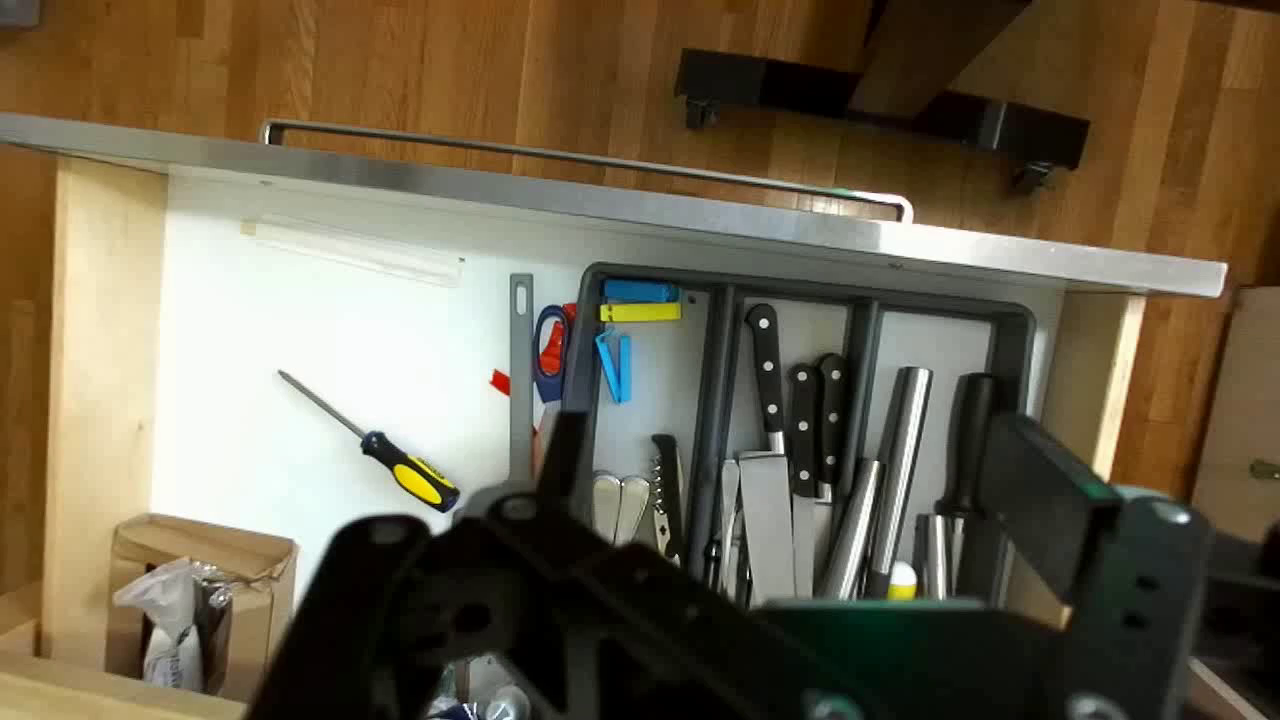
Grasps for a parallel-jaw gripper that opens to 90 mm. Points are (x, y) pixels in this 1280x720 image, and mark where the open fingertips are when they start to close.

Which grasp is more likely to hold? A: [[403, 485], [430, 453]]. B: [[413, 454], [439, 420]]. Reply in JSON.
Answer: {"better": "A", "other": "finger_hits_object"}

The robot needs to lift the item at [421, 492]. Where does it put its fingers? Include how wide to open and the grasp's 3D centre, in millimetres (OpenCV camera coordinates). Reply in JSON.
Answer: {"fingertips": [[399, 499], [428, 437]], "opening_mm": 64, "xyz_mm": [-202, 93, 646]}

